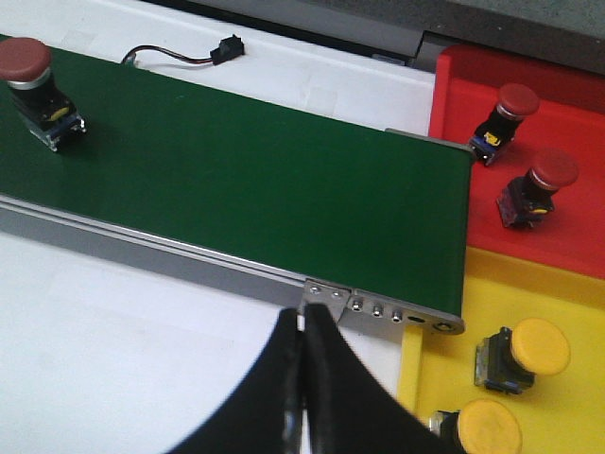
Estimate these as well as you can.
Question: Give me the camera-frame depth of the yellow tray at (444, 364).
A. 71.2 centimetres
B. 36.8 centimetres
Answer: B

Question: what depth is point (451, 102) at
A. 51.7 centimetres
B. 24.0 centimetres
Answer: A

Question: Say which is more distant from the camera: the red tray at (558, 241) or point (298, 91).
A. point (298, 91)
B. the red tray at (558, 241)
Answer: A

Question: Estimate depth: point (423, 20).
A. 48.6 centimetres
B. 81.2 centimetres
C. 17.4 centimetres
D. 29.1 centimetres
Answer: A

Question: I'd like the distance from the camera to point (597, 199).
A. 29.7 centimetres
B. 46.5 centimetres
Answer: B

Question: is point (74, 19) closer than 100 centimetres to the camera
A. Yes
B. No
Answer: A

